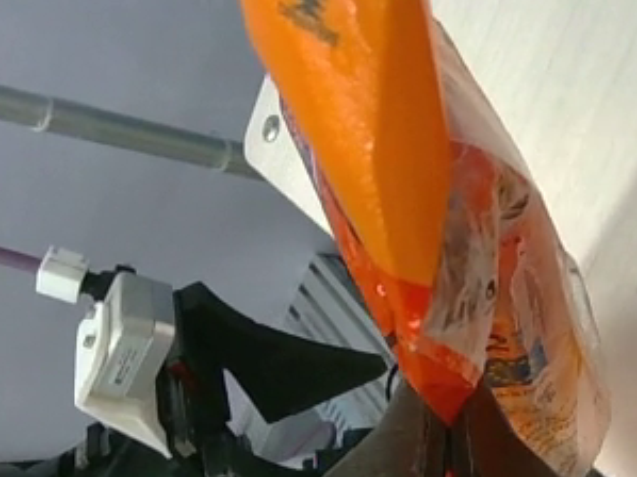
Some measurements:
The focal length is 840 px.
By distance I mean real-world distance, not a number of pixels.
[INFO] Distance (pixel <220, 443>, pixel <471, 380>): 280 mm.
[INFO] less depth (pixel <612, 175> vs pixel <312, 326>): Pixel <612, 175>.
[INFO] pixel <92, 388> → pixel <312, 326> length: 584 mm.
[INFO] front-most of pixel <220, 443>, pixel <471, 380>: Pixel <471, 380>.
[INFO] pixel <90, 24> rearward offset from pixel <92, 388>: 353 mm.
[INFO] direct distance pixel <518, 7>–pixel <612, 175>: 70 mm.
